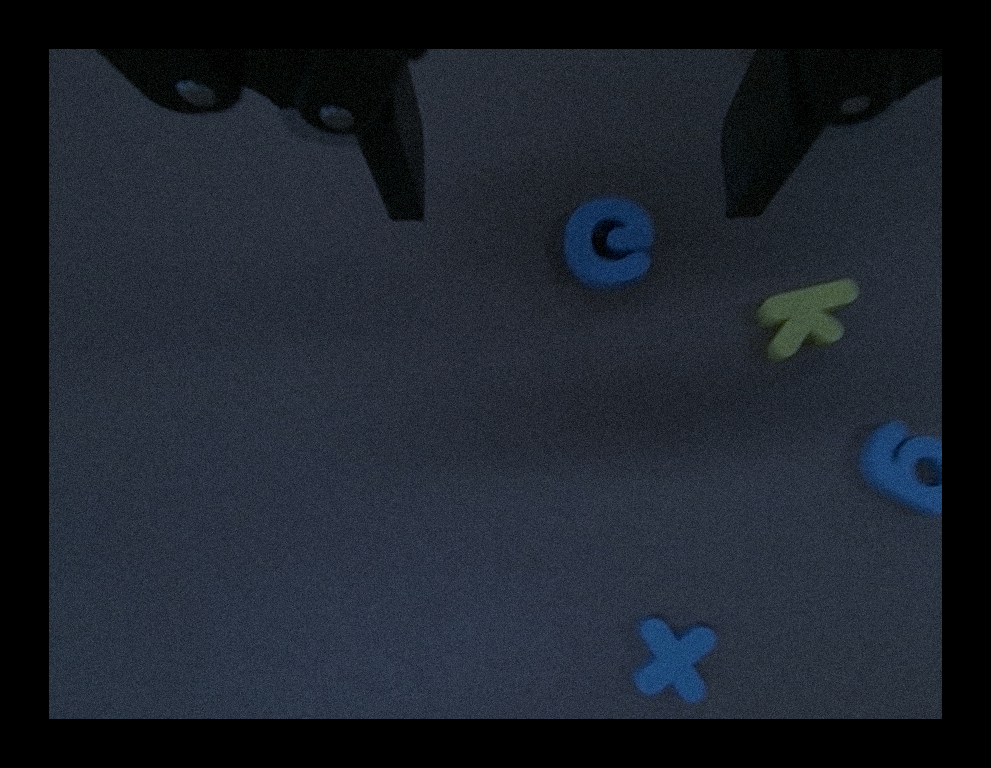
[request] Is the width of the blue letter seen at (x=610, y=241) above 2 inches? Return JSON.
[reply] {"result": false}
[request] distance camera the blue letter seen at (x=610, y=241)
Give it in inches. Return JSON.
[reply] {"result_in": 10.1}
